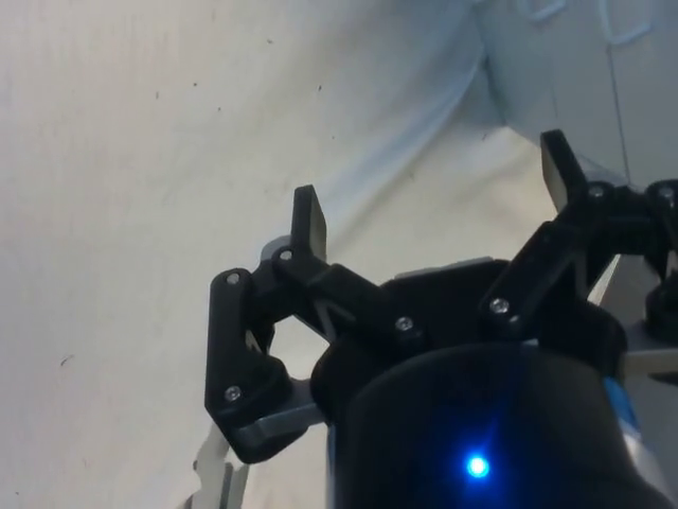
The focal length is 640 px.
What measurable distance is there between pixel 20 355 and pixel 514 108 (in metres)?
0.476

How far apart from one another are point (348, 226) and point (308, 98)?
0.126 meters

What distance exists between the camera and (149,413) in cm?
62.9

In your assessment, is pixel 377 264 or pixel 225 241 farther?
pixel 377 264

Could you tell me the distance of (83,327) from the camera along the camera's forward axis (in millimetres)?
562

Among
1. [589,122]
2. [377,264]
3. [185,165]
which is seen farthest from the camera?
[377,264]

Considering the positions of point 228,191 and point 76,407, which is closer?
point 228,191

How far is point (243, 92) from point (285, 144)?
0.056m

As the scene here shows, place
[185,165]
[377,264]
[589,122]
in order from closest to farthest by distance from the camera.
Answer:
[589,122] < [185,165] < [377,264]

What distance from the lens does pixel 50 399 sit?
0.587 m

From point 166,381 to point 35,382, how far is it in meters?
0.112

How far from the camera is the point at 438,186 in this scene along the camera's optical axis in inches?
23.78

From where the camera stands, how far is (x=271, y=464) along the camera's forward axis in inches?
28.33

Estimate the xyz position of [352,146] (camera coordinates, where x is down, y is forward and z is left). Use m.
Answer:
(-0.103, 0.557, -0.010)

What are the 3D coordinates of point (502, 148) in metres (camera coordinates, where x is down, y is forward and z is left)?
(-0.110, 0.606, -0.151)

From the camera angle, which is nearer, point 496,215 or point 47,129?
point 47,129

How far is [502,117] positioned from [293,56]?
0.674 feet

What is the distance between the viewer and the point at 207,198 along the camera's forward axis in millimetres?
539

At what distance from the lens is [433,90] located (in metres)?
0.554

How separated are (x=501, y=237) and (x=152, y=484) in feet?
1.452

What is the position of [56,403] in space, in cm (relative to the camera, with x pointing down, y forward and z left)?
(12.5, 59.1, 25.9)

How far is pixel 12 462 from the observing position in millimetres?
607

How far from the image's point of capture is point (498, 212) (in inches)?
25.29
